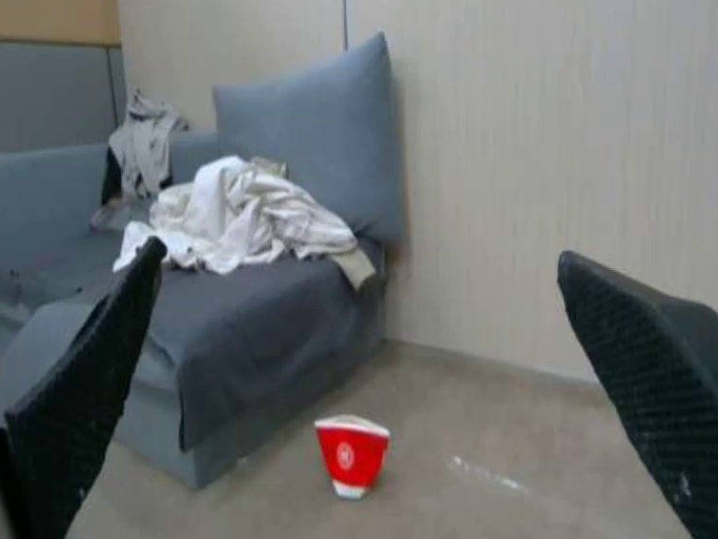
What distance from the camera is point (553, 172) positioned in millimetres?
1175

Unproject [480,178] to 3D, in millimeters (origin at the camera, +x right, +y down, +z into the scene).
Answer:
(320, -181, 1274)

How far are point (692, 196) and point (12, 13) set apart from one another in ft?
7.328

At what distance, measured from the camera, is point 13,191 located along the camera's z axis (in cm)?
162.2

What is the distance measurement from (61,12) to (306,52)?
113.3 centimetres

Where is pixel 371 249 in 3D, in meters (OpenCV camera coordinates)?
(0.032, -0.042, 1.341)

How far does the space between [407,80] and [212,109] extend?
0.841m

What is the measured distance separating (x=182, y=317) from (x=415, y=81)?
80.4 cm

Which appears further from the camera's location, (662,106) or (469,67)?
(469,67)

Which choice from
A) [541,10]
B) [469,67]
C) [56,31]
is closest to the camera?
[541,10]

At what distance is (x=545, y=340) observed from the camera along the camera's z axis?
125.3cm

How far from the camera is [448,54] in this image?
1266mm

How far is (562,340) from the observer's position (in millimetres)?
1231

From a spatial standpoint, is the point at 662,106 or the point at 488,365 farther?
the point at 488,365

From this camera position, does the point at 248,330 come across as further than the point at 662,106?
No

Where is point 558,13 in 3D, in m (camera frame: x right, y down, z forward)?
(0.462, -0.447, 1.118)

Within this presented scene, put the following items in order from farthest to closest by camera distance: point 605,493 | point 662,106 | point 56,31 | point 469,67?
point 56,31, point 469,67, point 662,106, point 605,493

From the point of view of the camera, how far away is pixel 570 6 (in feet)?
3.617

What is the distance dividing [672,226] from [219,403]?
3.324 ft

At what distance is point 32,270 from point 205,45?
869 millimetres

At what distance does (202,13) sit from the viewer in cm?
173.1

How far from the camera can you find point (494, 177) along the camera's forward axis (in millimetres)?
1253

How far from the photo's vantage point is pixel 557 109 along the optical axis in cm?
115.0
